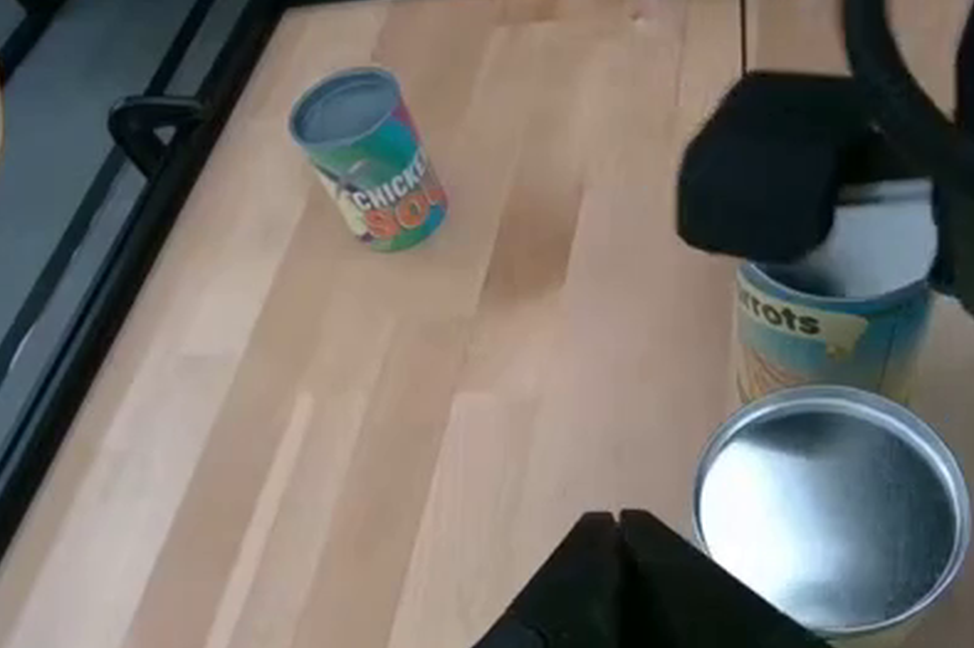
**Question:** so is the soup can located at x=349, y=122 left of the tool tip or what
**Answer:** Yes

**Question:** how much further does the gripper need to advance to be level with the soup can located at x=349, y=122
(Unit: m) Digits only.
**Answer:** 0.374

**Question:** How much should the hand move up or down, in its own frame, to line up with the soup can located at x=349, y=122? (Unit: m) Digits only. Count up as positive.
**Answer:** 0.050

